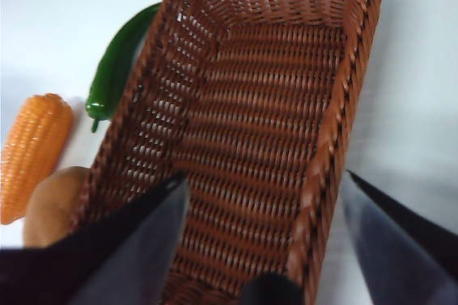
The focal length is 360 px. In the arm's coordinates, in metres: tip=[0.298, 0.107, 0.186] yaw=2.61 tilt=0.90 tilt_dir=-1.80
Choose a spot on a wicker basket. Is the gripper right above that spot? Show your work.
Wicker basket: at (239, 100)
Where the gripper would land: (345, 251)
Error right in the image ≈ -0.078 m
Error up in the image ≈ 0.125 m
Image right, in the arm's axes = (cos(yaw), sin(yaw)) = (cos(2.61), sin(2.61)) = (-0.862, 0.507)
Image up, in the arm's axes = (-sin(yaw), cos(yaw)) = (-0.507, -0.862)
Move = error right · image right + error up · image up = -0.078 · (-0.862, 0.507) + 0.125 · (-0.507, -0.862) = (0.004, -0.147) m
Goal = tip + move = (0.298, 0.107) + (0.004, -0.147) = (0.302, -0.040) m
Length of the move = √(0.004² + (-0.147)²) = 0.147 m
Lined up (within 0.02 m)? 0.147 ≥ 0.02, so no
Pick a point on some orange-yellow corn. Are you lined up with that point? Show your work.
Orange-yellow corn: at (38, 133)
Where the gripper would land: (345, 251)
Error right in the image ≈ -0.297 m
Error up in the image ≈ 0.118 m
Image right, in the arm's axes = (cos(yaw), sin(yaw)) = (cos(2.61), sin(2.61)) = (-0.862, 0.507)
Image up, in the arm's axes = (-sin(yaw), cos(yaw)) = (-0.507, -0.862)
Move = error right · image right + error up · image up = -0.297 · (-0.862, 0.507) + 0.118 · (-0.507, -0.862) = (0.196, -0.252) m
Goal = tip + move = (0.298, 0.107) + (0.196, -0.252) = (0.494, -0.145) m
Length of the move = √(0.196² + (-0.252)²) = 0.319 m
Lined up (within 0.02 m)? 0.319 ≥ 0.02, so no
